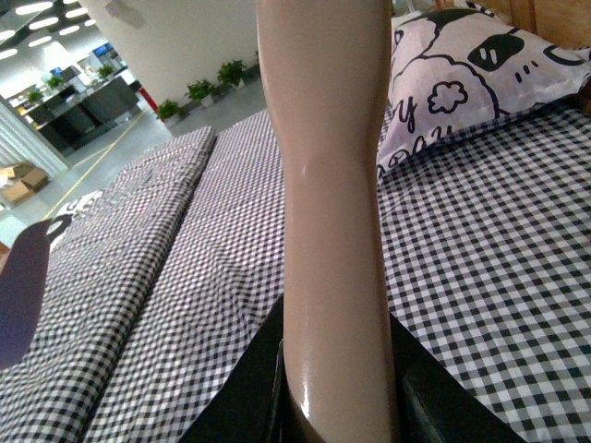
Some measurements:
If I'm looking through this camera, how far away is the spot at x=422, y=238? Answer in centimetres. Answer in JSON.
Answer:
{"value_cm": 61.8}
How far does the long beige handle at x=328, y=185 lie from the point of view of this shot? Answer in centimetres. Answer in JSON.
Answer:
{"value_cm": 8.6}
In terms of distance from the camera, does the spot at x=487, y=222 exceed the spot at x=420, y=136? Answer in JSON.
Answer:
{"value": false}
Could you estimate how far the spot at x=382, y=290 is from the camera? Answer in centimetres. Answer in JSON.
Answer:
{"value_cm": 7.9}
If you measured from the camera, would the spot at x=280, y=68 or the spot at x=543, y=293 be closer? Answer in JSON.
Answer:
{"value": "spot at x=280, y=68"}
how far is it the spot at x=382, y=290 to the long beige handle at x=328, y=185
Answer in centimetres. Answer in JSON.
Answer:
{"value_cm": 2.7}
